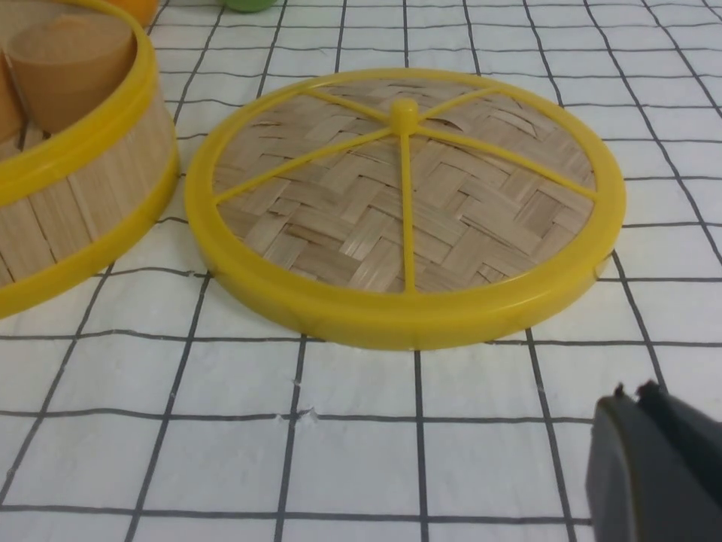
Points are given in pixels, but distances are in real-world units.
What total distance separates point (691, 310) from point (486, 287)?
0.093 meters

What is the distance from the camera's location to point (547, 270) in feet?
0.939

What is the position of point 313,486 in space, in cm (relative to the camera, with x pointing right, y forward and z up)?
(-1.7, 23.7, -7.5)

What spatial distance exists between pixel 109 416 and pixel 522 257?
0.178 metres

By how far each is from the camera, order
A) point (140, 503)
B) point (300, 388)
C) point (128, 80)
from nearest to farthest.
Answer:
point (140, 503) → point (300, 388) → point (128, 80)

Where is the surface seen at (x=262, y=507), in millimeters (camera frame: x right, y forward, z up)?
(-33, 232, -81)

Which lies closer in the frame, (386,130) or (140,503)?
(140,503)

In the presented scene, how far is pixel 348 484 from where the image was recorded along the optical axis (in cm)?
23.7

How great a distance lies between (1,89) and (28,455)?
194 mm

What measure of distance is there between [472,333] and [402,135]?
0.110 m

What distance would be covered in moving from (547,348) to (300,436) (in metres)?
0.107

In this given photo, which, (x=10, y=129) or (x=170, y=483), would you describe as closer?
(x=170, y=483)

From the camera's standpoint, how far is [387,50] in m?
0.486

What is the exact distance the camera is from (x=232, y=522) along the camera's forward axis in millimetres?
228

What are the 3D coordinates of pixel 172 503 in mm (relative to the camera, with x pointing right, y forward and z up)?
(-64, 234, -80)

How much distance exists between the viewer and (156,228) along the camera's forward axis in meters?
0.345

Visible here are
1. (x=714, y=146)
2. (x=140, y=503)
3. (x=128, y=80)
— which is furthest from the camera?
(x=714, y=146)

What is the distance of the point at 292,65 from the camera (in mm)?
470

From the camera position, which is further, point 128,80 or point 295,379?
point 128,80

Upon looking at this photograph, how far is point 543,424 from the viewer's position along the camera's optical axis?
0.831ft

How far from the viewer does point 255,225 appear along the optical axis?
1.016 feet

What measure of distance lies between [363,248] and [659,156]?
19.5 cm

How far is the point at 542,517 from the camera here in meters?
0.226
